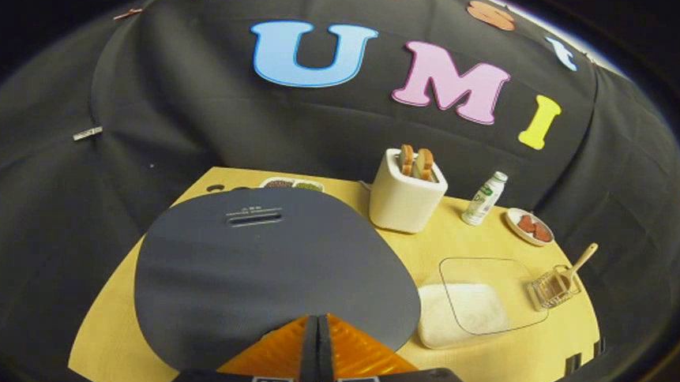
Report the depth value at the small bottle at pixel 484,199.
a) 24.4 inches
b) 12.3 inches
a
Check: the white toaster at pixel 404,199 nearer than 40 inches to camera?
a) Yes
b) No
a
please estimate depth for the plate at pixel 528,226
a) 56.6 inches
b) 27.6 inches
b
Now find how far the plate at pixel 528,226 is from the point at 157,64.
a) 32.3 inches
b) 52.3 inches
b
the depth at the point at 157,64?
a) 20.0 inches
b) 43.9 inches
a
